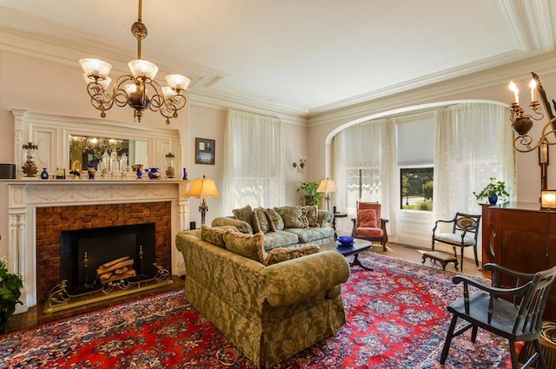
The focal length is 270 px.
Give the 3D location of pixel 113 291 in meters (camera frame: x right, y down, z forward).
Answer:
(-2.24, 1.45, 3.64)

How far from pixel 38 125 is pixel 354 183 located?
601cm

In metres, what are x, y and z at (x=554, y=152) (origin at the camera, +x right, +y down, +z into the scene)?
(3.74, -0.43, 3.62)

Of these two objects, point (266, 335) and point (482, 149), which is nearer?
point (266, 335)

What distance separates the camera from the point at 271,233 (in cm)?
507

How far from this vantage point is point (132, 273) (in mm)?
3982

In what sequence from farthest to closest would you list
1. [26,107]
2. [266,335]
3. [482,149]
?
[482,149], [26,107], [266,335]

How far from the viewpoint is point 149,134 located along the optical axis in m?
4.20

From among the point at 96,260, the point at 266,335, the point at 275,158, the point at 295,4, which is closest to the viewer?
the point at 266,335

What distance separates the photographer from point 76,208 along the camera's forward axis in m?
3.59

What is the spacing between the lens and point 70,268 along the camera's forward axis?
366cm

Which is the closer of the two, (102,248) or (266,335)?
(266,335)

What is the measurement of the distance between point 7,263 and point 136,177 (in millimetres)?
1708

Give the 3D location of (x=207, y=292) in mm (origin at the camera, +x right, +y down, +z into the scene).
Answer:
(-750, 1141, 2834)

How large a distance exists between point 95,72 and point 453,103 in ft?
18.0

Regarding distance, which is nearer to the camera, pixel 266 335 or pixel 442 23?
pixel 266 335

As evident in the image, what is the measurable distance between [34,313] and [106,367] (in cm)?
165

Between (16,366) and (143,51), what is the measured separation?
140 inches

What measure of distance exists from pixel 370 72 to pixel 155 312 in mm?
4602

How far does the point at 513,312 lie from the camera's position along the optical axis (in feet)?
6.89

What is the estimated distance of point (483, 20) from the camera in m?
2.95

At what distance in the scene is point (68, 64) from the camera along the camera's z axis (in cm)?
348

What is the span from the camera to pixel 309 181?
7164 millimetres
